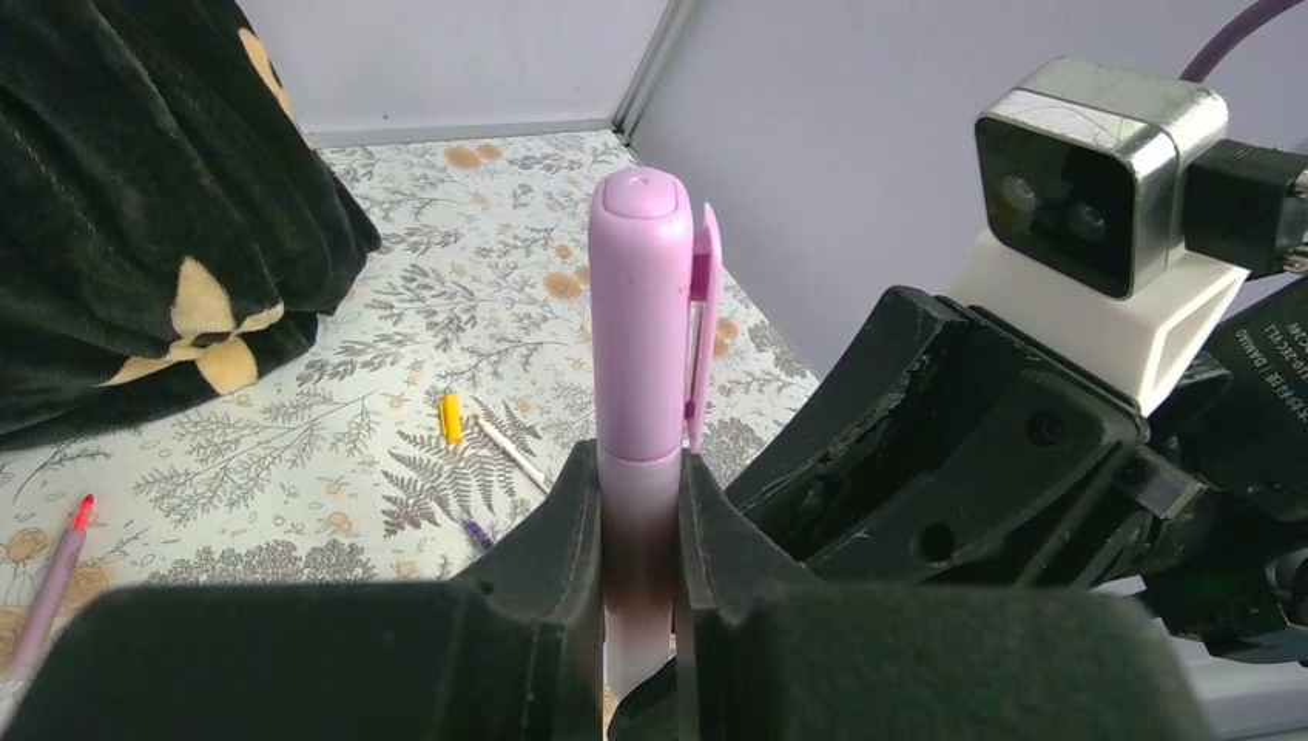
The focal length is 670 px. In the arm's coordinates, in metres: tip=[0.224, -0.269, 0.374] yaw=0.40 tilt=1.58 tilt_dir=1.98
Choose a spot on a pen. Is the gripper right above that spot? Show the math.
Pen: pixel (656, 258)
Going straight down, the gripper lands: below the image
Gap right in the image: about -0.029 m
Gap up in the image: about -0.018 m (as if seen from straight overhead; perspective puts the point's pixel above the landing spot)
Image right, in the arm's axes = (cos(yaw), sin(yaw)) = (cos(0.40), sin(0.40)) = (0.921, 0.389)
Image up, in the arm's axes = (-sin(yaw), cos(yaw)) = (-0.389, 0.921)
Move = gap right * image right + gap up * image up = -0.029 * (0.921, 0.389) + (-0.018) * (-0.389, 0.921) = (-0.020, -0.028) m
New position = tip + move = (0.224, -0.269) + (-0.020, -0.028) = (0.204, -0.297) m
Distance to move = sqrt((-0.020)^2 + (-0.028)^2) = 0.034 m
Lined up (within 0.02 m)? 0.034 >= 0.02, so no
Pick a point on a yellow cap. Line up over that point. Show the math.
Yellow cap: pixel (451, 423)
Going straight down, the gripper lands: below the image
Gap right in the image: about -0.013 m
Gap up in the image: about 0.242 m
Image right, in the arm's axes = (cos(yaw), sin(yaw)) = (cos(0.40), sin(0.40)) = (0.921, 0.389)
Image up, in the arm's axes = (-sin(yaw), cos(yaw)) = (-0.389, 0.921)
Move = gap right * image right + gap up * image up = -0.013 * (0.921, 0.389) + 0.242 * (-0.389, 0.921) = (-0.106, 0.218) m
New position = tip + move = (0.224, -0.269) + (-0.106, 0.218) = (0.118, -0.051) m
Distance to move = sqrt((-0.106)^2 + 0.218^2) = 0.242 m
Lined up already (within 0.02 m)? 0.242 >= 0.02, so no
